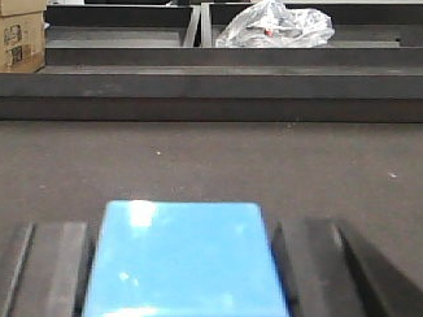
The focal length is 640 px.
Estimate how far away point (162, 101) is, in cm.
93.9
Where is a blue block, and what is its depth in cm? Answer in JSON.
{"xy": [183, 262], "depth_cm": 9.4}
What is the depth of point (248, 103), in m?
0.93
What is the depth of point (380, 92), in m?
0.91
